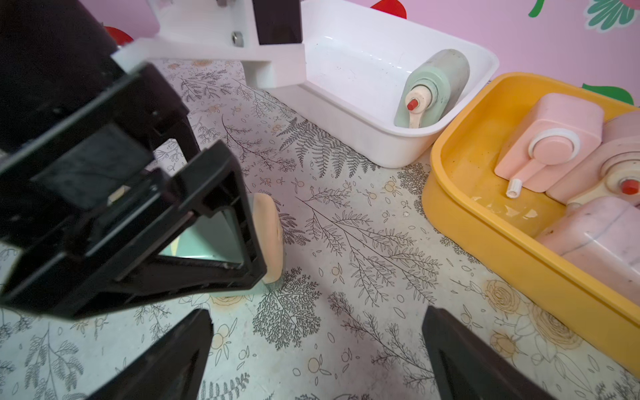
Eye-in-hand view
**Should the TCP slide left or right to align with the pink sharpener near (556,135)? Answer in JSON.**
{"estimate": "right"}

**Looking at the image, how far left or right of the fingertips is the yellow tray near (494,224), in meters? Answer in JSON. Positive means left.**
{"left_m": -0.130}

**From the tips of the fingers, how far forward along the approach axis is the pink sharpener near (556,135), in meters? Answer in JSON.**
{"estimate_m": 0.155}

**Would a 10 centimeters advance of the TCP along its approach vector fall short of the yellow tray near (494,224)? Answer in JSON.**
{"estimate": false}

